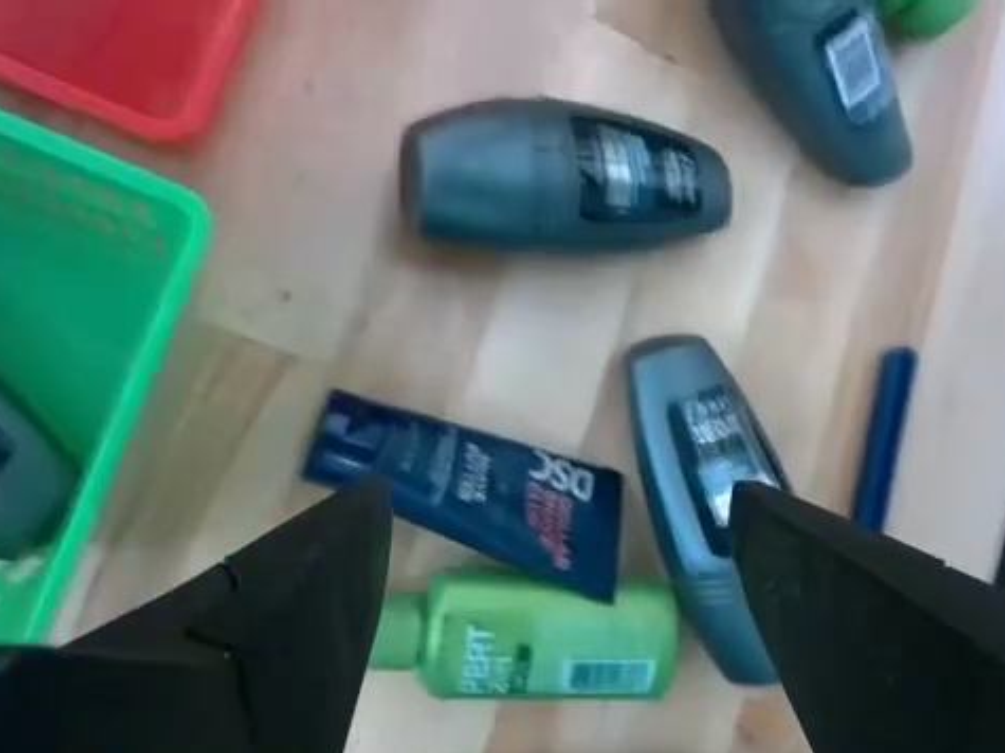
Q: Where would the grey roll-on bottle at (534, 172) be in the camera's coordinate system (x right, y up, z backward)? Give x, y, z in millimeters.
A: (9, 59, -187)
Q: Estimate the camera-relative 3D coordinates of the dark-blue shave-butter tube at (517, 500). Units: millimeters. Axes: x right, y up, z backward.
A: (5, -35, -210)
